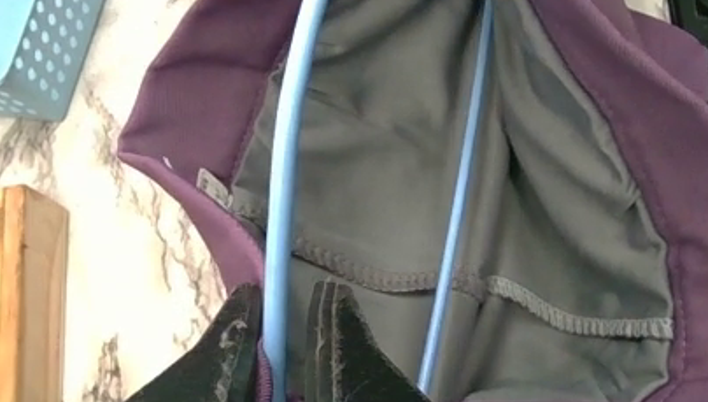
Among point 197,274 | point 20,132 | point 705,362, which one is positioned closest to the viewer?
point 705,362

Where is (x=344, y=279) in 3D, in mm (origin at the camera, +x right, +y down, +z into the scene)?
(-3, 24, 234)

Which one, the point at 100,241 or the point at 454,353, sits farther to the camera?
the point at 100,241

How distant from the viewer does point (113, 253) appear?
0.53 m

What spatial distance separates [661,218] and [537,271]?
44mm

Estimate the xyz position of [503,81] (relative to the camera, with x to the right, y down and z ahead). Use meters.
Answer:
(0.048, -0.038, 0.243)

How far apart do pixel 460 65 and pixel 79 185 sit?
386 mm

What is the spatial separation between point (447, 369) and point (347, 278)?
4.1 centimetres

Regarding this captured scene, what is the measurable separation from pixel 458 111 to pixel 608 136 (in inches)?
2.00

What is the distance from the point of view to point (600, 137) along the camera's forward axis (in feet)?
0.72

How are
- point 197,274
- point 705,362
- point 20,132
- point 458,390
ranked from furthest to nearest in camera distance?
point 20,132
point 197,274
point 458,390
point 705,362

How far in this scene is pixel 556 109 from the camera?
0.23m

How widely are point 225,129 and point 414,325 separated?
83mm

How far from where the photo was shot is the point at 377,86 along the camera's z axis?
24.7cm

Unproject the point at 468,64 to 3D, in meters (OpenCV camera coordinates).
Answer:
(0.037, -0.045, 0.250)

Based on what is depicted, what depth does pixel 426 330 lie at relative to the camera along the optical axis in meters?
0.23

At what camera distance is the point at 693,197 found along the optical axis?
0.21 meters

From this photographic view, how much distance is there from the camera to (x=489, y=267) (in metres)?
0.24

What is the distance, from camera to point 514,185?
0.25m

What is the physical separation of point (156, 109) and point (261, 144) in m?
0.03

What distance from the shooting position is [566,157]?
23.3 cm

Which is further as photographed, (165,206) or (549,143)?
(165,206)

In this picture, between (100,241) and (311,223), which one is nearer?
(311,223)
